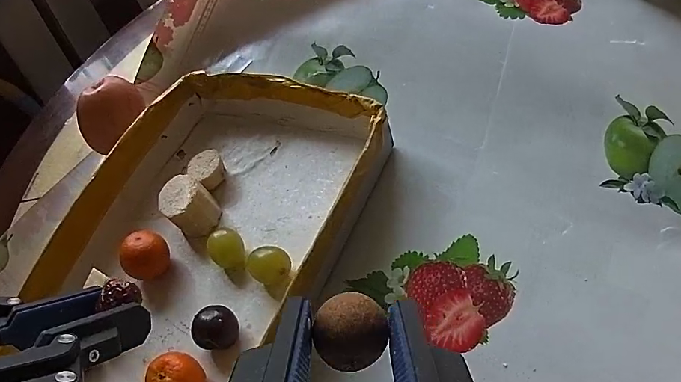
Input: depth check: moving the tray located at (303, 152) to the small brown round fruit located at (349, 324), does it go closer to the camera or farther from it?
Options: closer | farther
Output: closer
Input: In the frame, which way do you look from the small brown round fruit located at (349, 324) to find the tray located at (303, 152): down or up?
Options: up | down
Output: up
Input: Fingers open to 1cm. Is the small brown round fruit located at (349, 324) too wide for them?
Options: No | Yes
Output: Yes
